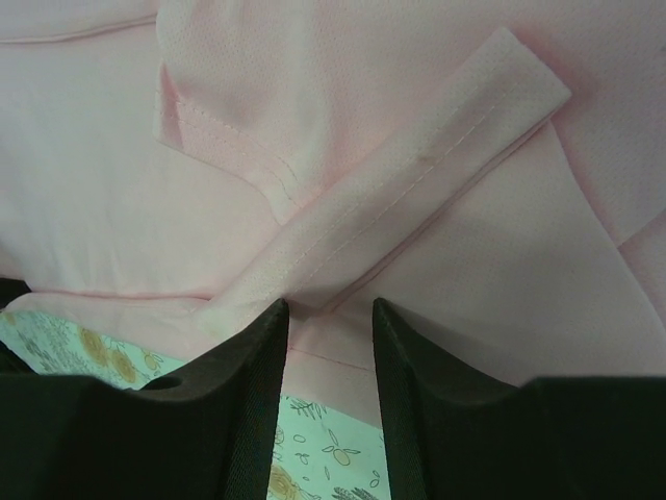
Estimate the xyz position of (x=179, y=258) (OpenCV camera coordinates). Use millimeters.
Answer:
(-81, 2, 214)

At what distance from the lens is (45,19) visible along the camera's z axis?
0.21 m

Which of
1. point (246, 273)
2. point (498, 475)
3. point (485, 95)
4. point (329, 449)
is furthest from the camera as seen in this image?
point (329, 449)

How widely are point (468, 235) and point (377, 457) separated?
11.5 cm

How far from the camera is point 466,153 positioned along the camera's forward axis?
11.3 cm

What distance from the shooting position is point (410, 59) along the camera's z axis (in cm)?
11.7

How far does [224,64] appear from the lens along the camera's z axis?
149mm

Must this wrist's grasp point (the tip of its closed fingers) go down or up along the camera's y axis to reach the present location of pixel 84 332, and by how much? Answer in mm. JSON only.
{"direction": "down", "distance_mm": 42}

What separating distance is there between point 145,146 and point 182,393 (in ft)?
0.54

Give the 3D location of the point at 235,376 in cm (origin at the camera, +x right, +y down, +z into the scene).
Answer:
(-1.9, 2.3, 7.8)

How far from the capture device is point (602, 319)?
0.11 metres

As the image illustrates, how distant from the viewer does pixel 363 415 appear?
0.17 meters

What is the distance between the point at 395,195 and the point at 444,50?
0.04 metres

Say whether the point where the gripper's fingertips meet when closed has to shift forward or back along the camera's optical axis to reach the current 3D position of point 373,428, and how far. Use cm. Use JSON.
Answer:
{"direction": "forward", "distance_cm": 2.8}

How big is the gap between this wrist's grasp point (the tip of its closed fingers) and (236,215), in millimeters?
62

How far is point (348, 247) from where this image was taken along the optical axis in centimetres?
14.2

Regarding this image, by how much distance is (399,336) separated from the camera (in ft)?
0.34

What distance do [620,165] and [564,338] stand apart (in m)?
0.05

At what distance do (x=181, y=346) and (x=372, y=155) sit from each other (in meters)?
0.17

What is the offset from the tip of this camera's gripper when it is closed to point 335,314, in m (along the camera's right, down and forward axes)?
(0.002, 0.004, 0.013)

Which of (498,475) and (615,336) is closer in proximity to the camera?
(498,475)

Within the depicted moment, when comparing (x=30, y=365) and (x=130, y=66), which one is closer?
(x=130, y=66)

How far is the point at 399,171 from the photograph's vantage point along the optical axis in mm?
123

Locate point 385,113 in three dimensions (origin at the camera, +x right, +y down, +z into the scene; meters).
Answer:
(0.016, -0.044, 0.126)

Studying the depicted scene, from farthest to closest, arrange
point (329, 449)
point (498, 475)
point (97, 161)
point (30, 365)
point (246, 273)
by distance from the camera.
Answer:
point (30, 365), point (97, 161), point (329, 449), point (246, 273), point (498, 475)

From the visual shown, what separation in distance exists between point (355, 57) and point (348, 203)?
4.5 centimetres

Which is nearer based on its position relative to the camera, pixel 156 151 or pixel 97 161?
pixel 156 151
